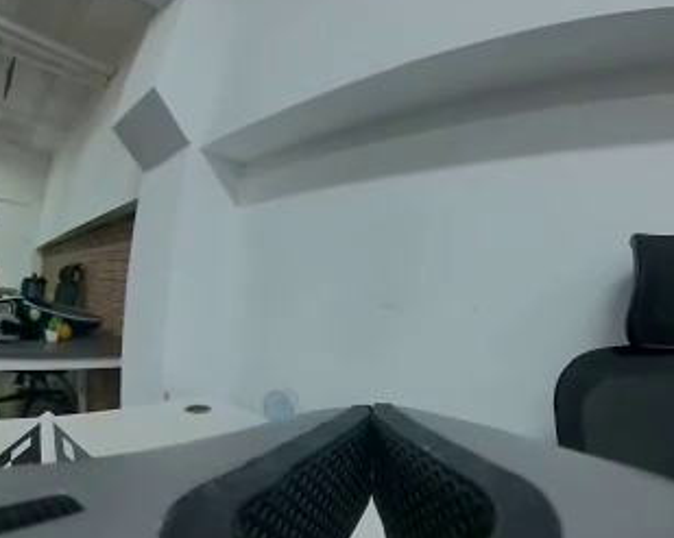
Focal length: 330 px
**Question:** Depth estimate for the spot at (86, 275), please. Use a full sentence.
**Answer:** The camera's distance to the spot at (86, 275) comes out to 7.6 feet.

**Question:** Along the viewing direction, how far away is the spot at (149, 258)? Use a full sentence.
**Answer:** In camera coordinates, the spot at (149, 258) has a depth of 3.4 feet.

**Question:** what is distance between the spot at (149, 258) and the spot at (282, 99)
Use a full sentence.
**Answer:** The segment joining the spot at (149, 258) and the spot at (282, 99) has a length of 2.2 feet.

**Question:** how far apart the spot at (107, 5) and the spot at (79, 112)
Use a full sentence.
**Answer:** The Euclidean distance from the spot at (107, 5) to the spot at (79, 112) measures 6.6 feet.

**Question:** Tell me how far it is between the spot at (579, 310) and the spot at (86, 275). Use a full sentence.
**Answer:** The distance of the spot at (579, 310) from the spot at (86, 275) is about 10.0 feet.

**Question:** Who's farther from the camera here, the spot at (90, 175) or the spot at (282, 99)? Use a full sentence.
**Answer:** Of the two, the spot at (90, 175) and the spot at (282, 99), the farther is the spot at (90, 175).

